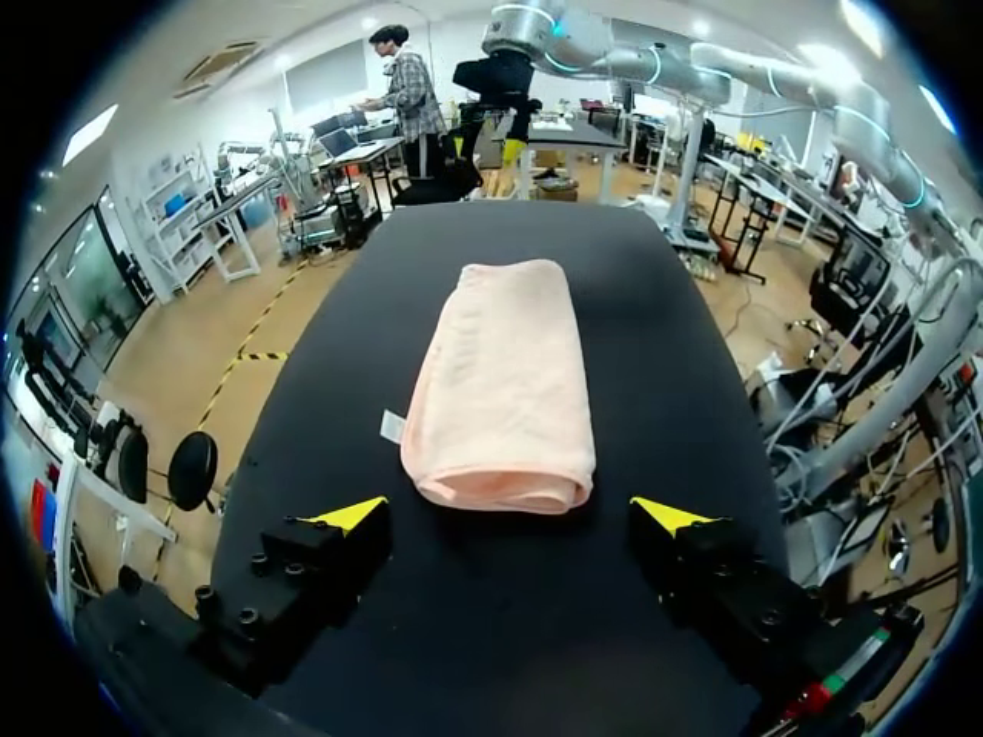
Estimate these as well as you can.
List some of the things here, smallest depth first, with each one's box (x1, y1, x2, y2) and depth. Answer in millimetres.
folded pink towel: [401, 259, 596, 514], 309 mm
laptop: [318, 129, 384, 160], 1562 mm
black office chair: [392, 132, 484, 207], 1791 mm
cardboard box: [535, 150, 564, 169], 2791 mm

